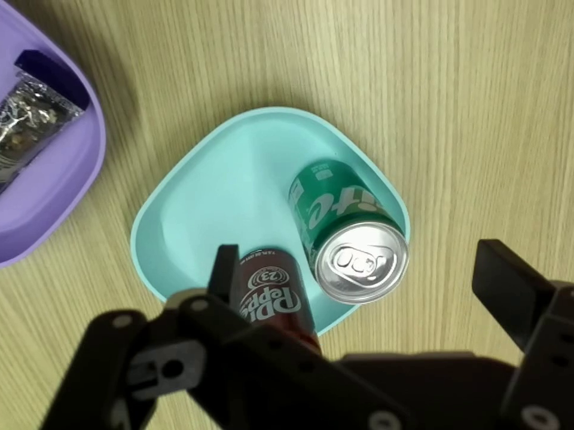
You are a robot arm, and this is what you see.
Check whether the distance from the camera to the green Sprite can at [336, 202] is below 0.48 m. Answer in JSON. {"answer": true}
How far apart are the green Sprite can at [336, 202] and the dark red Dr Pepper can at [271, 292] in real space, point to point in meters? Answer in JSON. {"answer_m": 0.084}
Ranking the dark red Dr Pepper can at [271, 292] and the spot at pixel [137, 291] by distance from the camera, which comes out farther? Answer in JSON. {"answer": "spot at pixel [137, 291]"}
